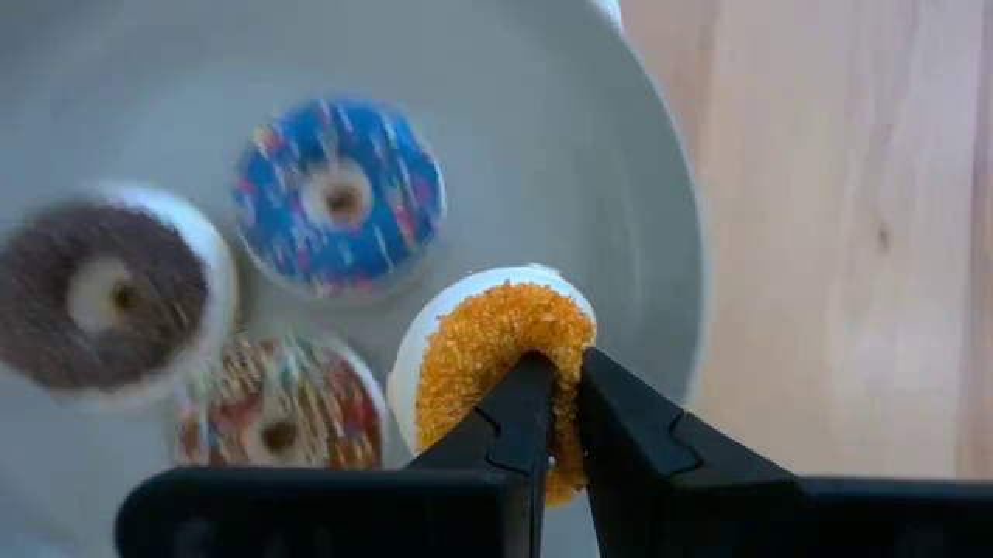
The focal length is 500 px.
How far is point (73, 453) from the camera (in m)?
0.113
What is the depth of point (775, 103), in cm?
15.7
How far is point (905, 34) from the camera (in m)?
0.166
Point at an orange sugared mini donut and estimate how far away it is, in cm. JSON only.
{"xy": [495, 360], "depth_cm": 9.6}
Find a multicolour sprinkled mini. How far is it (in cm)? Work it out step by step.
Location: (280, 411)
Edge pixels: (181, 398), (383, 403)
Span in the image = √((383 - 181)² + (403 - 398)²) = 202 px
True span ≈ 4.1 cm
Depth = focal length × true span / span in the image = 500 × 4.1 / 202 = 10.1 cm
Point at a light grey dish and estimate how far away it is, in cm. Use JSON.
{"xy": [622, 202], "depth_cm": 13.3}
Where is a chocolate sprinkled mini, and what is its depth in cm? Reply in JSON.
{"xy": [103, 292], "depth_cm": 10.5}
